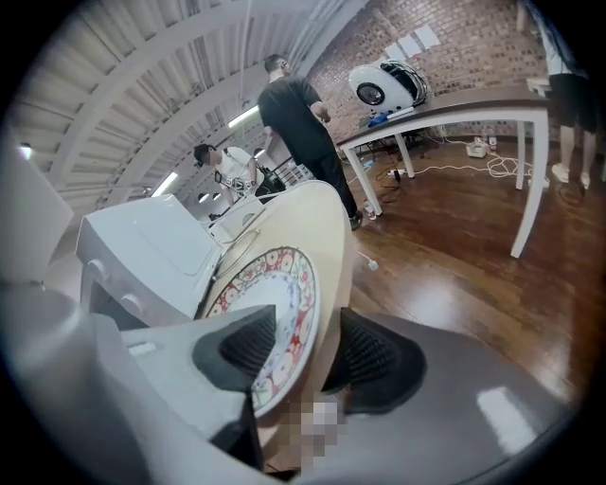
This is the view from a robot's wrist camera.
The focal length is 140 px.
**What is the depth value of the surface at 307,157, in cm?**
102.1 cm

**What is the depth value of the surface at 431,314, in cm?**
51.1 cm

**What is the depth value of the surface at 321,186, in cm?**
32.2 cm

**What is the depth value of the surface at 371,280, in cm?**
86.3 cm

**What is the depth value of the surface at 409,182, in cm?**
125.4 cm

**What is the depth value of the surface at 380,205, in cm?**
132.7 cm

